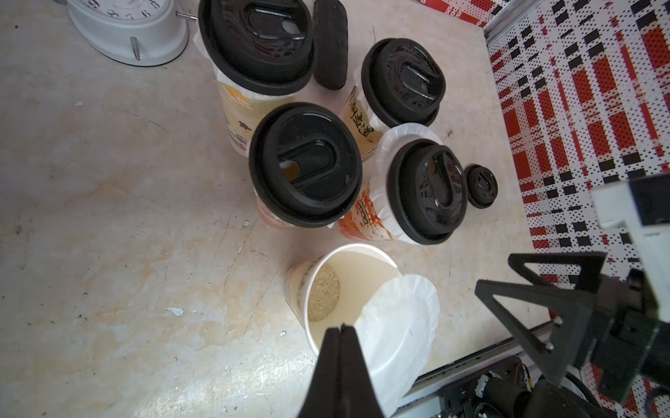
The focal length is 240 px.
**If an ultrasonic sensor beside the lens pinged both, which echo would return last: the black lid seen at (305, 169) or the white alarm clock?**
The white alarm clock.

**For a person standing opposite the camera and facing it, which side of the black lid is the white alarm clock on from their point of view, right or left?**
Right.

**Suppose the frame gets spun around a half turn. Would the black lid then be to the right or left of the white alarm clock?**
Left.

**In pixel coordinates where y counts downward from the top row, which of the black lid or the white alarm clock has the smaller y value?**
The white alarm clock.

